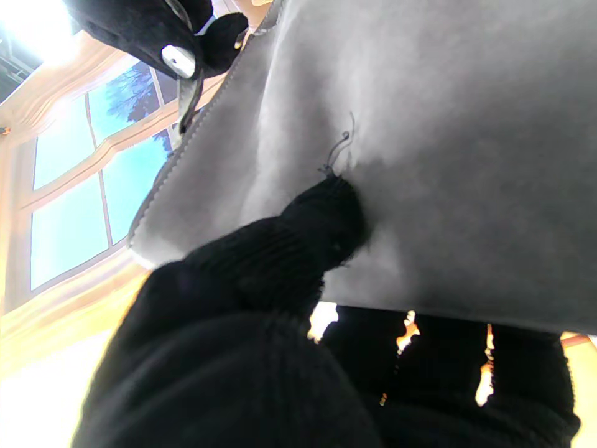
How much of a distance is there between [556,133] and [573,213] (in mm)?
21

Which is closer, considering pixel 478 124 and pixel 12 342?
pixel 478 124

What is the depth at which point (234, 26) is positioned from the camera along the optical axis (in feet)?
0.613

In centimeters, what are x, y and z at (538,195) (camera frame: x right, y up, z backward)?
(6.5, 0.8, -8.8)

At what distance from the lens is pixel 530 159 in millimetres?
88

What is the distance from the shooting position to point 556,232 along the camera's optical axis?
0.282 feet

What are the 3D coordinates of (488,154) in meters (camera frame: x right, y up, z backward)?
(0.054, 0.020, -0.094)

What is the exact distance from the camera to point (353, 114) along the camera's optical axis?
0.402 feet

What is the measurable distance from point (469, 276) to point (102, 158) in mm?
928

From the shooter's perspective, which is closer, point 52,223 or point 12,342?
point 12,342

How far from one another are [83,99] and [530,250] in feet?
3.749

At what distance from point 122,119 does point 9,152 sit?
0.411 metres

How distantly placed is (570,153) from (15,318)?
3.160ft

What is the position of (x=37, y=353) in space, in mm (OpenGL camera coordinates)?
(-509, -254, -685)

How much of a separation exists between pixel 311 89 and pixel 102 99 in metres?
0.991

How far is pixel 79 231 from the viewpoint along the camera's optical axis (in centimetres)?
78.2

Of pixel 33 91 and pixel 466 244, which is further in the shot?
pixel 33 91

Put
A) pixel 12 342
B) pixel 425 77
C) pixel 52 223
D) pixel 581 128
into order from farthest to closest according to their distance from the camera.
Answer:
pixel 52 223
pixel 12 342
pixel 425 77
pixel 581 128

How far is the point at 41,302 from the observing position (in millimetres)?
737

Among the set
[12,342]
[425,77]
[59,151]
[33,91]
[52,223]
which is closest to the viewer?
[425,77]

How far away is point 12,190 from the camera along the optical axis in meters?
0.926

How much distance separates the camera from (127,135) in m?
0.842

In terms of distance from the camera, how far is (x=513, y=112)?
0.294ft
